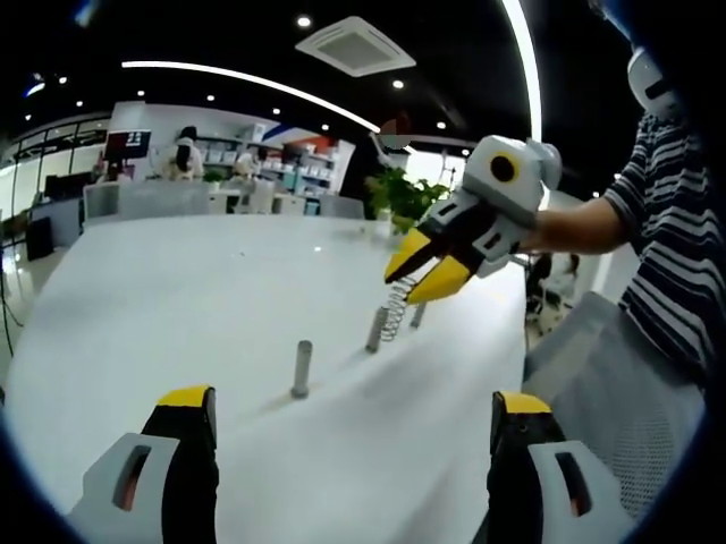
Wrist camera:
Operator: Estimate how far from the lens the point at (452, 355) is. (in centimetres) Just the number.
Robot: 30.7
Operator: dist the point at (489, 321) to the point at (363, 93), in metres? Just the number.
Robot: 4.545
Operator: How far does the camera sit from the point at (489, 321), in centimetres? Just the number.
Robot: 44.4
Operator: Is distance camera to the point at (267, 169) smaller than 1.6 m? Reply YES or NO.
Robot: NO
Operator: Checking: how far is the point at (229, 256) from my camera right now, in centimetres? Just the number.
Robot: 48.7
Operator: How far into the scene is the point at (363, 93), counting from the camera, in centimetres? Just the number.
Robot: 336.7
